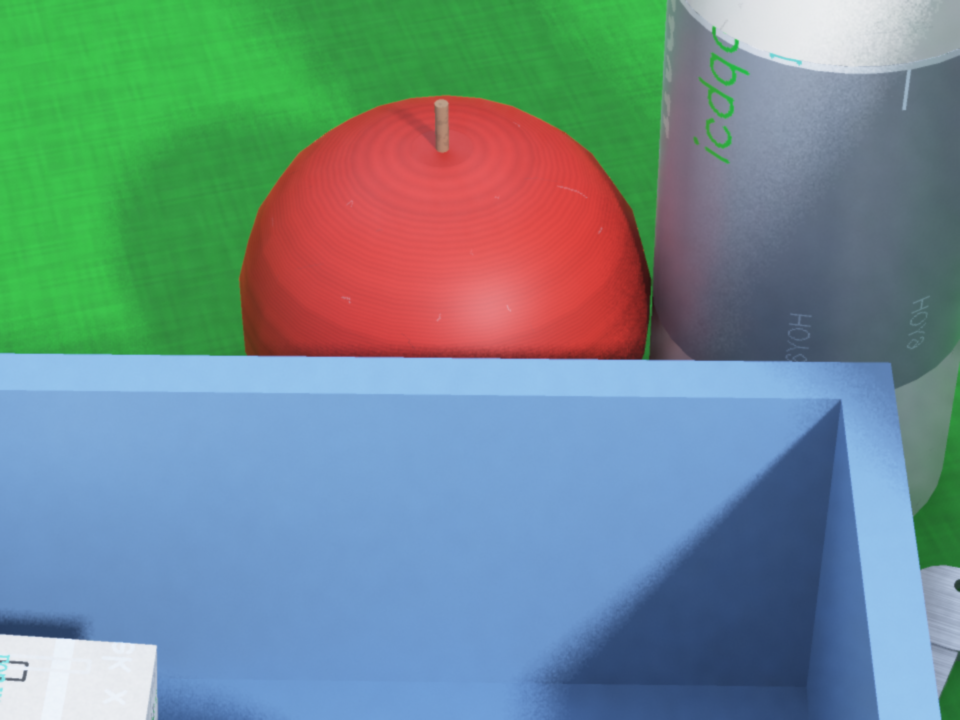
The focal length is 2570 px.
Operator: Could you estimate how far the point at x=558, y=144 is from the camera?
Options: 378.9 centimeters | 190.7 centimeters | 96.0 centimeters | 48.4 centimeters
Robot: 48.4 centimeters
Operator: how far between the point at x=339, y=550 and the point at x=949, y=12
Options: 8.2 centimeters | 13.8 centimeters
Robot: 13.8 centimeters
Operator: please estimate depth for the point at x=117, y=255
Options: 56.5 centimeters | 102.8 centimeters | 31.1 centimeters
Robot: 56.5 centimeters
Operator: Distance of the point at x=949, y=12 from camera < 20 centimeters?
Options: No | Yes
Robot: No
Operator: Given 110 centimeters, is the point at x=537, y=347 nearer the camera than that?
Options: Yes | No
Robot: Yes
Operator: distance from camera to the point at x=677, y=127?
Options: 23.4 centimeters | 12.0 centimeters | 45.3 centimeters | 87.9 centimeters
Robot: 45.3 centimeters
